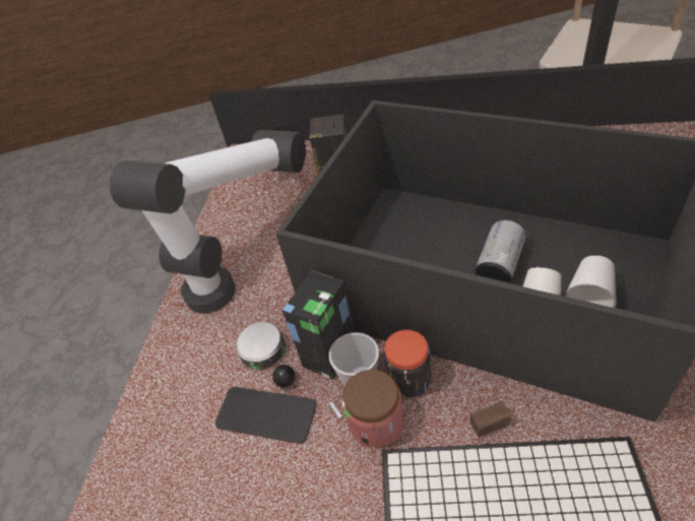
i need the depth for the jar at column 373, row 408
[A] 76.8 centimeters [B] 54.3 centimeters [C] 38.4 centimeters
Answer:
[A] 76.8 centimeters
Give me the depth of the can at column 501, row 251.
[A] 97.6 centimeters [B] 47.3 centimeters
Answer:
[A] 97.6 centimeters
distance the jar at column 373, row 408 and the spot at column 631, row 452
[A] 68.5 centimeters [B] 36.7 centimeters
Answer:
[B] 36.7 centimeters
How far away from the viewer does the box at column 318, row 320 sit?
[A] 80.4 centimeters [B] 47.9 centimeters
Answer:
[A] 80.4 centimeters
